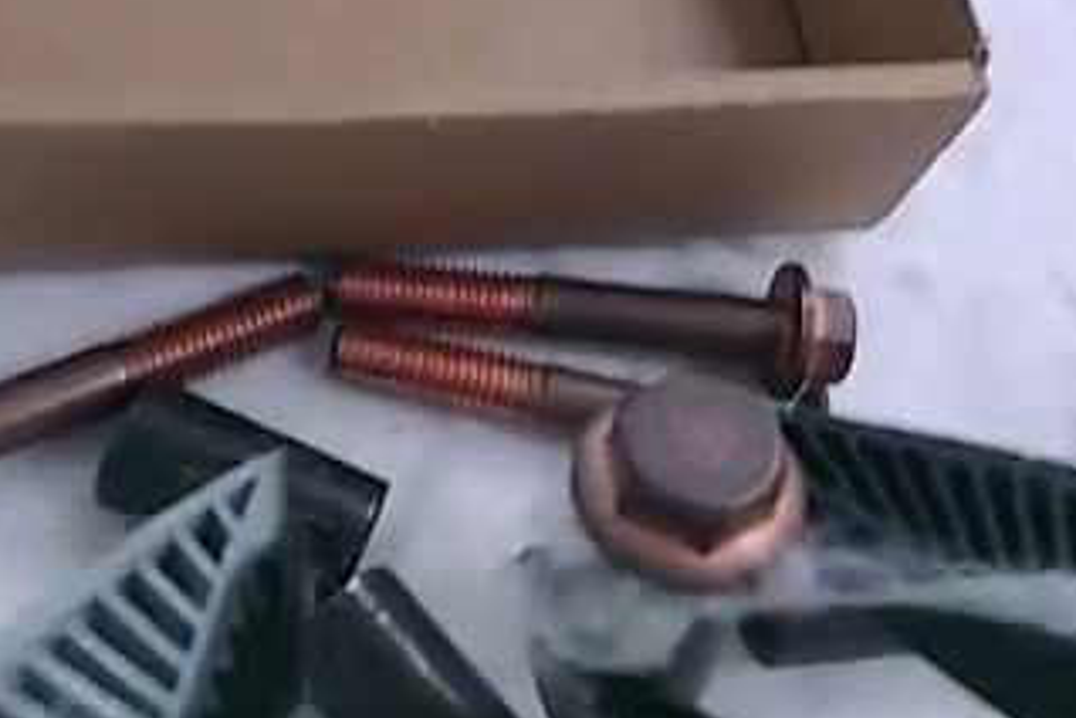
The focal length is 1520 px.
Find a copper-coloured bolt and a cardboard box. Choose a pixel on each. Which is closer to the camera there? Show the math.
Copper-coloured bolt: at (685, 479), depth ≈ 13.6 cm
Cardboard box: at (62, 52), depth ≈ 23.9 cm
Comparison: 13.6 < 23.9
Closer to the camera: copper-coloured bolt
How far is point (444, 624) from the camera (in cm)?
20.6
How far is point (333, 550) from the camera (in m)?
0.195
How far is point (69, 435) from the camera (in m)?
0.212
